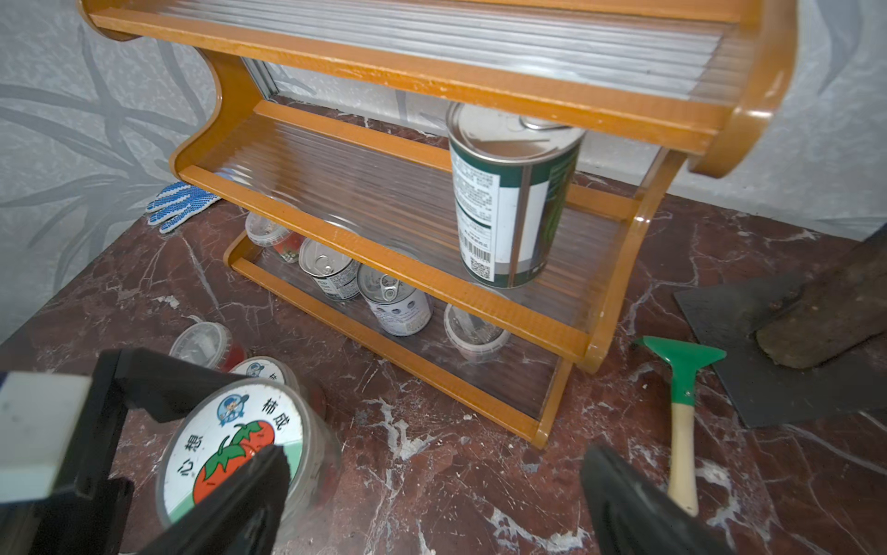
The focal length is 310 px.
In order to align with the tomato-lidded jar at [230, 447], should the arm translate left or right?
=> left
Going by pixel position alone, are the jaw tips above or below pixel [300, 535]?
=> above
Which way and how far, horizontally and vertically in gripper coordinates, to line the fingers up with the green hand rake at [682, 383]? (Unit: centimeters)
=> 24.4 right / 13.5 down
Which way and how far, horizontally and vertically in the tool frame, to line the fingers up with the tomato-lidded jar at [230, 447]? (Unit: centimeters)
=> 11.9 left / 7.4 down
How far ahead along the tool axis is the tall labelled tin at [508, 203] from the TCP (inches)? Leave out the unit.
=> 4.2
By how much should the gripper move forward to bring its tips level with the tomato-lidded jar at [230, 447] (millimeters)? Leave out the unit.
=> 58
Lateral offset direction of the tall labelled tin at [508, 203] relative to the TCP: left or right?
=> right
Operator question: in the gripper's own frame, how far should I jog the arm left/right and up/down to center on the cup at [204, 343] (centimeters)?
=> 27.8 left / 14.3 down
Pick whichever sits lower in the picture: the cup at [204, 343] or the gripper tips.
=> the gripper tips
